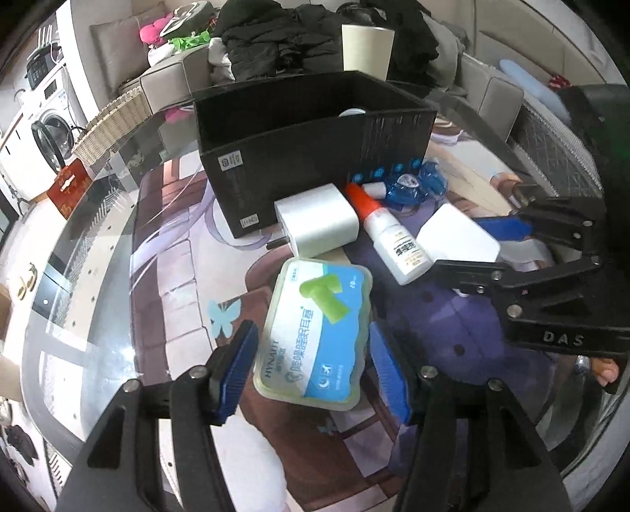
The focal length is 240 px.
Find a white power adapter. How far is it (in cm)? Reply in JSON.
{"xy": [317, 225], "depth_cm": 14.2}
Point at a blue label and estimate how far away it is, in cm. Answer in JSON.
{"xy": [315, 335], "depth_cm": 11.6}
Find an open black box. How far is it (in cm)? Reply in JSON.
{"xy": [315, 158], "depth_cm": 14.4}
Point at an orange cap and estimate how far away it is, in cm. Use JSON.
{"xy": [364, 203], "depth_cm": 16.6}
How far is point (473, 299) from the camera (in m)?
0.140
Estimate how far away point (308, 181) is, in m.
0.158
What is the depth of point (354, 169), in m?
0.167
